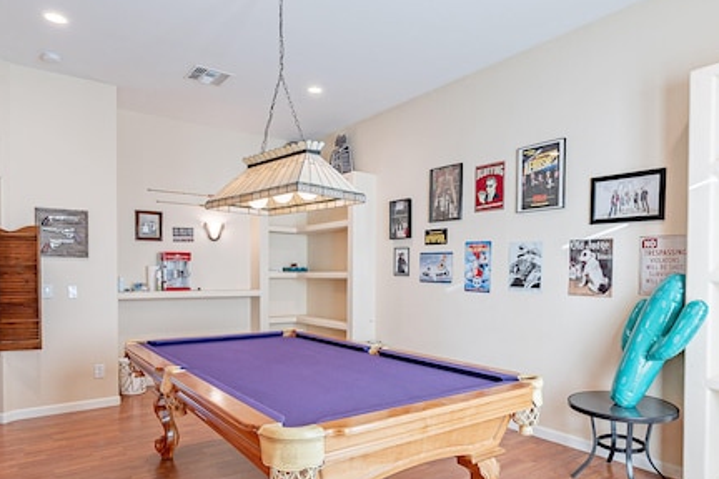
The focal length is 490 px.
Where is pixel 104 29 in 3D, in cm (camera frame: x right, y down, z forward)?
(-188, -153, 383)

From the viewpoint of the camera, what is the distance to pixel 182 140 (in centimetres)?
598

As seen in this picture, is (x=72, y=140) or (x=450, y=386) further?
(x=72, y=140)

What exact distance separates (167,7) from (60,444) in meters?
3.27

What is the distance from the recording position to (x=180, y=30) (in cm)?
385

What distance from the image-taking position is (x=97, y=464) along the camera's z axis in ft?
10.7

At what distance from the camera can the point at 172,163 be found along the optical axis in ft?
19.3

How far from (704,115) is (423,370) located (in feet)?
6.90

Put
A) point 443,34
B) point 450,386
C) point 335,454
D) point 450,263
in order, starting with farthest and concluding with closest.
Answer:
point 450,263, point 443,34, point 450,386, point 335,454

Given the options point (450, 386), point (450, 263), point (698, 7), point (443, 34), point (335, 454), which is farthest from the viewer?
point (450, 263)

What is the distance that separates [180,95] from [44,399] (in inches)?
125

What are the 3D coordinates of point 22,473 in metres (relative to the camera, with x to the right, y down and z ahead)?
(-2.19, 1.53, 3.13)

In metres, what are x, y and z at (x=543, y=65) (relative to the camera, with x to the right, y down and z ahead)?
(1.45, -1.35, 4.00)

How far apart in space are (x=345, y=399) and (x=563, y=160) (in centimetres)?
272

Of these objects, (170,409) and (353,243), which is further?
(353,243)

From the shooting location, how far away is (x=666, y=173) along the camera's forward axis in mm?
3193

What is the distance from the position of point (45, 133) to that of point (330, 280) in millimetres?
3375

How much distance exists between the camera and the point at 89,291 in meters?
4.75

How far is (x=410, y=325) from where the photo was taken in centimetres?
509

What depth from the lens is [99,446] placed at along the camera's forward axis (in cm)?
363

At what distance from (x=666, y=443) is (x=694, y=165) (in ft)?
5.79

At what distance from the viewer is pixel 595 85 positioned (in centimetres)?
364

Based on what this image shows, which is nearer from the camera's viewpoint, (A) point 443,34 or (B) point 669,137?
(B) point 669,137
